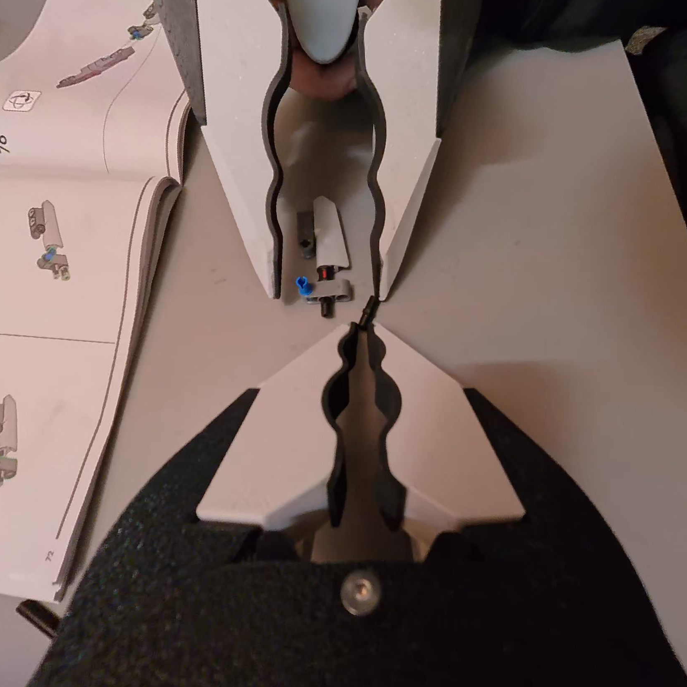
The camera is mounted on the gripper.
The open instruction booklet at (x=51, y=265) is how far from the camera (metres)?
About 0.174 metres.
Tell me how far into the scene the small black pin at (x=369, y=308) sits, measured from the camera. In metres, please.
About 0.155 metres.
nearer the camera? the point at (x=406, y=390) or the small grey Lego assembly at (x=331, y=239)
The point at (x=406, y=390).
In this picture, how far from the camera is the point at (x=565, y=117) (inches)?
About 7.0 inches.
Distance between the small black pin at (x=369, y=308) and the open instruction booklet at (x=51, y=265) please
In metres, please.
About 0.155 metres.
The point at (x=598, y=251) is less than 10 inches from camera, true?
Yes.
